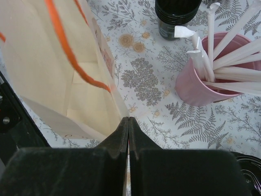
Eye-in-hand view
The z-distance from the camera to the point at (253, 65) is 0.252 m.
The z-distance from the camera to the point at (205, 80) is 0.296 m.
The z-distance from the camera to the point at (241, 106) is 0.380 m.
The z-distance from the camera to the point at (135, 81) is 0.418 m.
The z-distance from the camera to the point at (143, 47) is 0.429 m.
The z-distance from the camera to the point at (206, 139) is 0.378 m.
